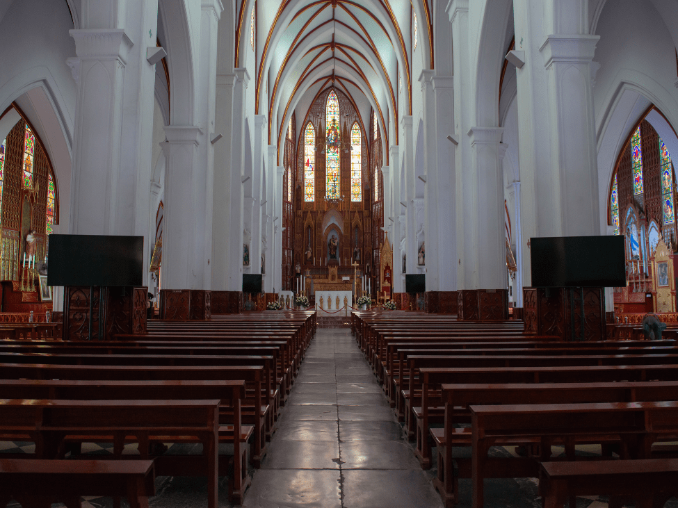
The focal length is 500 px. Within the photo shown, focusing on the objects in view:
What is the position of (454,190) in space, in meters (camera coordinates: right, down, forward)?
(3.08, -1.69, 13.41)

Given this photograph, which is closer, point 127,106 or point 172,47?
point 127,106

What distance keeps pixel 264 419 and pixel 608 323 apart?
6973 millimetres

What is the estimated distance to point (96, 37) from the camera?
599cm

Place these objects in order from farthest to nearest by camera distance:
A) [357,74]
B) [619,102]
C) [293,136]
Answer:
[293,136], [357,74], [619,102]

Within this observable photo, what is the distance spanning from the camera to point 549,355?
4004mm

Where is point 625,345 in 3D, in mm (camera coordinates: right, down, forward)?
(2576, 825, 4527)

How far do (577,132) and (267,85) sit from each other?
18.0 meters

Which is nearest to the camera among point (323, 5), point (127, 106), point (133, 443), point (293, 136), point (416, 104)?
point (133, 443)

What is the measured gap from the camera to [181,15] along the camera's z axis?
9.19 meters

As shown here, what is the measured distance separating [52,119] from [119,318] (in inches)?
406

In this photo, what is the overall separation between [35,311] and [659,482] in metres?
19.9

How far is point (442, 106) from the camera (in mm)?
13594

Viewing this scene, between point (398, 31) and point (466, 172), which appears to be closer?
point (466, 172)

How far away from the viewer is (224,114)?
515 inches

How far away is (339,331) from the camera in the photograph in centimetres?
1638

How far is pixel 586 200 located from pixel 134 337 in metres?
5.55

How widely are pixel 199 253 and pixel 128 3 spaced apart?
473 cm

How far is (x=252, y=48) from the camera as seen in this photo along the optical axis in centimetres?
1725

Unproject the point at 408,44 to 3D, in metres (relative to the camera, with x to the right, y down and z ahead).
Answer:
(2.53, -7.62, 18.33)

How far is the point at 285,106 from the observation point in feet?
87.4

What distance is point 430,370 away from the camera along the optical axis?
297cm

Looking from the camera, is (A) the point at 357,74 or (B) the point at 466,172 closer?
(B) the point at 466,172
